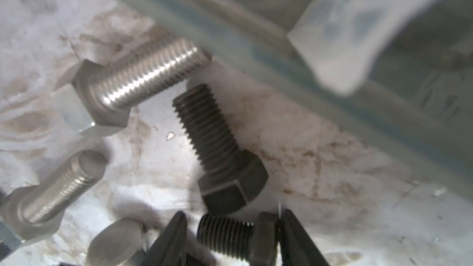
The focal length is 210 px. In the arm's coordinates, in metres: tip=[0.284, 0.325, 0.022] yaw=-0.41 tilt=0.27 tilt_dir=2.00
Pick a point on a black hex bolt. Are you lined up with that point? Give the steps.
Black hex bolt: pixel (236, 238)
Spot straight below the gripper: (231, 223)
Offset right in the picture ≈ 0.004 m
Offset up in the picture ≈ 0.000 m
Picture right, in the arm's axes = (cos(yaw), sin(yaw)) = (cos(-0.41), sin(-0.41)) = (0.917, -0.399)
Picture up, in the arm's axes = (-sin(yaw), cos(yaw)) = (0.399, 0.917)
Move = offset right × picture right + offset up × picture up = 0.004 × (0.917, -0.399) + 0.000 × (0.399, 0.917) = (0.004, -0.002) m
Goal = tip + move = (0.284, 0.325) + (0.004, -0.002) = (0.288, 0.323) m
Length of the move = √(0.004² + (-0.002)²) = 0.004 m
Lined up (within 0.02 m)? 0.004 < 0.02, so yes
